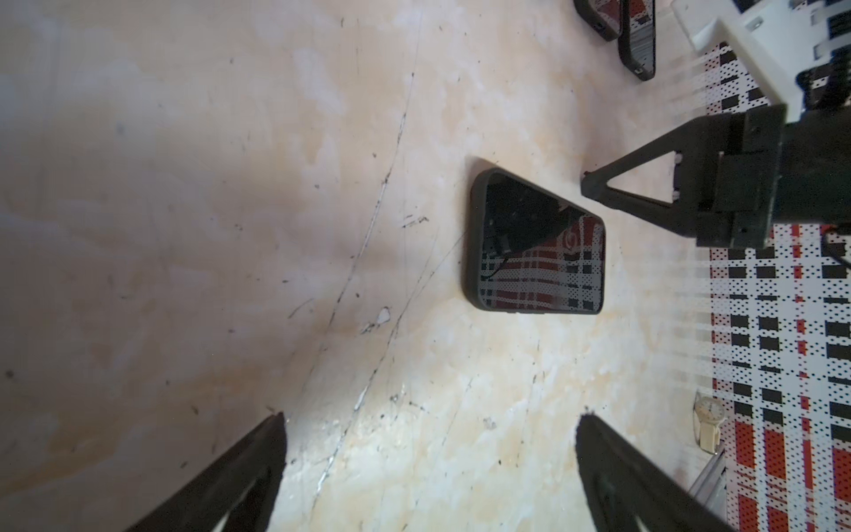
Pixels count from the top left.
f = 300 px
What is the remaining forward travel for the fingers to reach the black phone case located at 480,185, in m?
0.101
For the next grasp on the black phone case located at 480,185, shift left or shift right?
right
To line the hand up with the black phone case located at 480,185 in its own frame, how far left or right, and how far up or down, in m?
right by 0.028 and up by 0.050
